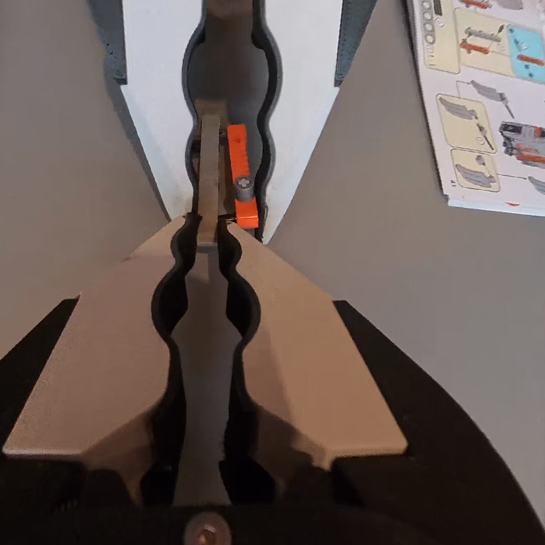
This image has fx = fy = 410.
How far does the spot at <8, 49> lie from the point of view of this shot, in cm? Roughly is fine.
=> Approx. 16 centimeters
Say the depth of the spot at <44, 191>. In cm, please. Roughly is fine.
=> Approx. 15 centimeters
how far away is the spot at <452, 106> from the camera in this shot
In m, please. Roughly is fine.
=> Approx. 0.25 meters
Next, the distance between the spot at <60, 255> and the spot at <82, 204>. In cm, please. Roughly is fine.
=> Approx. 2 centimeters
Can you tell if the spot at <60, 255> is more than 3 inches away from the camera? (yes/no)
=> Yes
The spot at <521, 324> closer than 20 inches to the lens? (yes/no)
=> Yes
